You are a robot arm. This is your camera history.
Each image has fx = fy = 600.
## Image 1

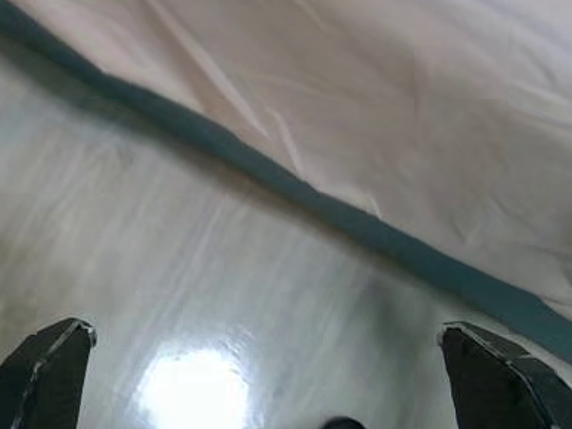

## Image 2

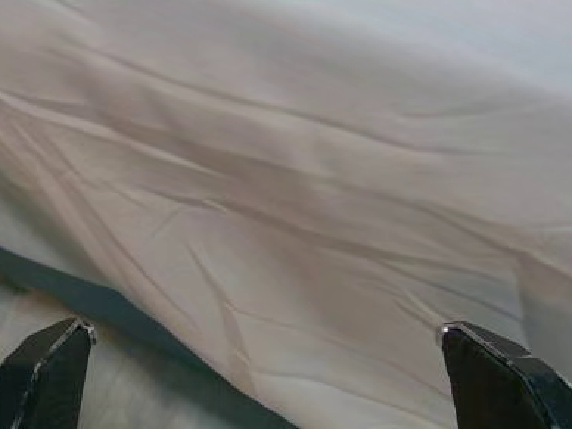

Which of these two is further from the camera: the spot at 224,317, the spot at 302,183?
spot at 224,317
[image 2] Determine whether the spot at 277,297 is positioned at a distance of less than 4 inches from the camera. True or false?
false
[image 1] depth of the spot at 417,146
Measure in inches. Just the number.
14.1
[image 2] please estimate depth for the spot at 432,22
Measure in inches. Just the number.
6.1
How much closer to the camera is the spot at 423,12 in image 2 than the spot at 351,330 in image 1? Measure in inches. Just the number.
22.8
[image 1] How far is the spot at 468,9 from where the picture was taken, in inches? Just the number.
11.6
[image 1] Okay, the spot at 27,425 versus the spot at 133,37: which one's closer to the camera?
spot at 27,425
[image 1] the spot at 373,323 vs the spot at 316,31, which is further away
spot at 373,323
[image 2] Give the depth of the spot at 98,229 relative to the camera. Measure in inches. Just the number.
9.9
